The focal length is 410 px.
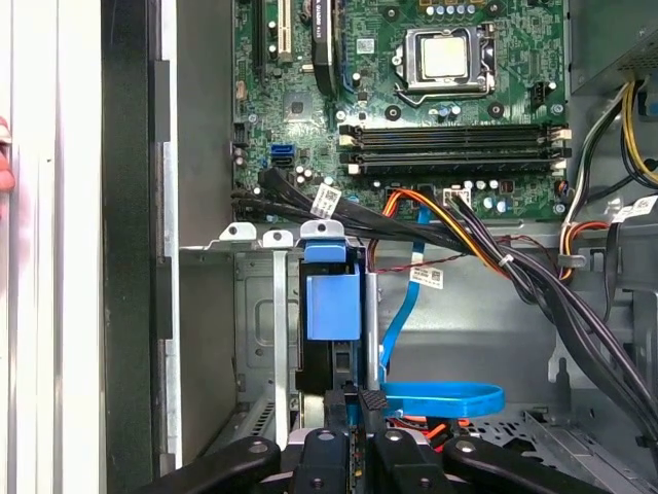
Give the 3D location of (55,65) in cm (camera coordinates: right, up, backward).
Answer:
(-23.4, 16.1, -34.6)

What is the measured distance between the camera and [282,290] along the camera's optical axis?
17.0 cm

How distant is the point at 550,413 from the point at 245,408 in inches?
9.21

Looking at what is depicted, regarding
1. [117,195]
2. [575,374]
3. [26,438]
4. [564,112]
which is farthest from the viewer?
[26,438]

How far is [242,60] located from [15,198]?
0.752 ft

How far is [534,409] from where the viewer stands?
12.29 inches

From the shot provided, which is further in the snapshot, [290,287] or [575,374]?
[575,374]

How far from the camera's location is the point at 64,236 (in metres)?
0.344

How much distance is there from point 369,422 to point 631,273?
7.58 inches

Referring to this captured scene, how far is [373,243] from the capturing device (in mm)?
255

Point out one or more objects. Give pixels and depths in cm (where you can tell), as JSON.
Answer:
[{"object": "disk", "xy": [334, 302], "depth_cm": 16.6}, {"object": "blue flat cable", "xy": [441, 396]}]

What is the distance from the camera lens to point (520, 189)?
298 mm

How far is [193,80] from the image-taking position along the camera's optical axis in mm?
232

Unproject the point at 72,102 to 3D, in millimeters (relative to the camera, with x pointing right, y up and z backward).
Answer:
(-218, 129, -345)

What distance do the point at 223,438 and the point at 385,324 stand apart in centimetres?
14.3

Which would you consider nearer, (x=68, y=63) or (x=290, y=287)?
(x=290, y=287)

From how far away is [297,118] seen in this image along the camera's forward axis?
31.0 centimetres

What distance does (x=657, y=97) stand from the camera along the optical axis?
11.83 inches
